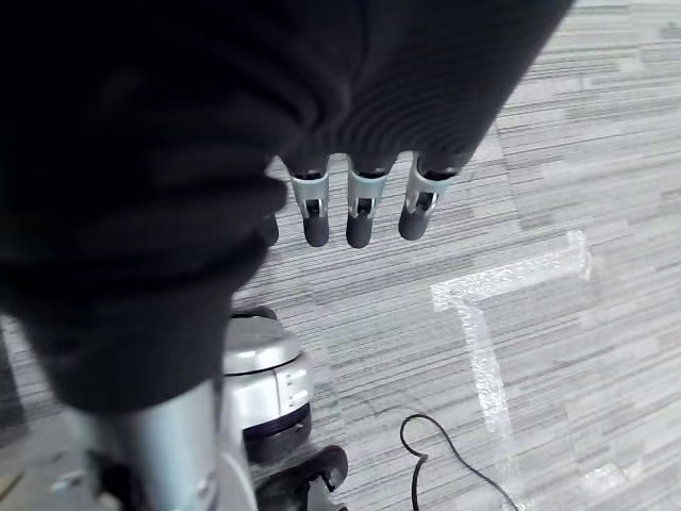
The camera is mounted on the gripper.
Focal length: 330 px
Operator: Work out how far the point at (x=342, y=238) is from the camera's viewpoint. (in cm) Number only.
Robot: 63.1
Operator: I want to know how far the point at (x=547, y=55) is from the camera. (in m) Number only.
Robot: 0.771
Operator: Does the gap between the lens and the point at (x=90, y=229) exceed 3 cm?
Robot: yes
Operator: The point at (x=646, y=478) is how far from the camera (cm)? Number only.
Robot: 74.4
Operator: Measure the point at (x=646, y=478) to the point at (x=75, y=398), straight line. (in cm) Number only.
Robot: 111.9
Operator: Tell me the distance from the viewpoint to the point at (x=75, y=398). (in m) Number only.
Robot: 0.083
